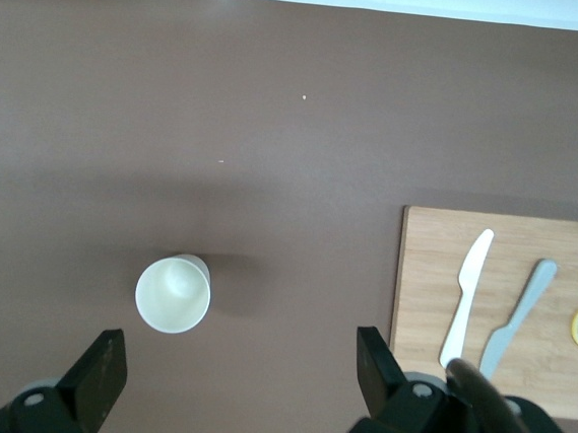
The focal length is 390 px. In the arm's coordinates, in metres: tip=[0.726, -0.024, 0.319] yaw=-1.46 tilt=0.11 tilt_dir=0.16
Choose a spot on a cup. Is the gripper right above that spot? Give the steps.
Cup: pixel (173, 290)
Where the gripper would land: (257, 239)
Gap right in the picture ≈ -0.103 m
Gap up in the picture ≈ -0.061 m
Picture right, in the arm's axes = (cos(yaw), sin(yaw)) = (cos(-1.46), sin(-1.46)) = (0.111, -0.994)
Picture up, in the arm's axes = (-sin(yaw), cos(yaw)) = (0.994, 0.111)
Move = gap right × picture right + gap up × picture up = -0.103 × (0.111, -0.994) + (-0.061) × (0.994, 0.111) = (-0.072, 0.096) m
Target = tip + move = (0.726, -0.024) + (-0.072, 0.096) = (0.654, 0.072) m
Length of the move = √((-0.072)² + 0.096²) = 0.120 m
Lined up (within 0.02 m)? 0.120 ≥ 0.02, so no
